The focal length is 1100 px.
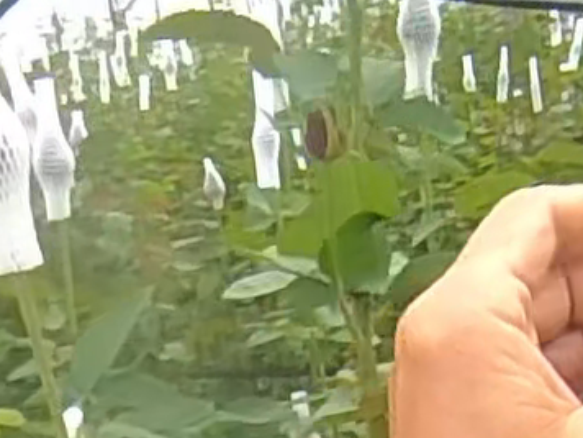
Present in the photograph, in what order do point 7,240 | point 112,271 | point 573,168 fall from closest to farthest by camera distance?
point 7,240, point 573,168, point 112,271

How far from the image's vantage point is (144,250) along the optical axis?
0.950 metres

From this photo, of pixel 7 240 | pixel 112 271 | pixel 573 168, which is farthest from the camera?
pixel 112 271

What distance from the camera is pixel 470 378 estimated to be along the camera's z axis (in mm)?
238

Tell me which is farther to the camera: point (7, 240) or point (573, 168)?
point (573, 168)

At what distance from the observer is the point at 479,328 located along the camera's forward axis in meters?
0.242

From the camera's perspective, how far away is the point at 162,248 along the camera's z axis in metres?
0.949

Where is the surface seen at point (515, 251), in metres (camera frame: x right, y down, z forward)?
(0.054, 0.008, 0.263)

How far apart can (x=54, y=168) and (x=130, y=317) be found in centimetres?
20.2

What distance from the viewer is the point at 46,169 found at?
31.24 inches

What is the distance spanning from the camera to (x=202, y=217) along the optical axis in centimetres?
94.9

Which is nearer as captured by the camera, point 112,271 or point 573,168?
point 573,168

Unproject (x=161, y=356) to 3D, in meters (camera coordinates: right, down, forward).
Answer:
(-0.113, 0.120, 0.956)

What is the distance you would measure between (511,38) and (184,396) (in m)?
1.356

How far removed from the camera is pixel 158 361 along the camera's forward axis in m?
0.955

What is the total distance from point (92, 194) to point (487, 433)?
74.4 centimetres

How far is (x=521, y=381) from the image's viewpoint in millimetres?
239

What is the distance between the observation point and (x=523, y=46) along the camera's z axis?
211.9cm

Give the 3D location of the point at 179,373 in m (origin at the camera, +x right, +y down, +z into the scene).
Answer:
(-0.098, 0.134, 0.955)

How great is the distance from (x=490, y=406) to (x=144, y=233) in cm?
73.5

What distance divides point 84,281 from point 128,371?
86 mm
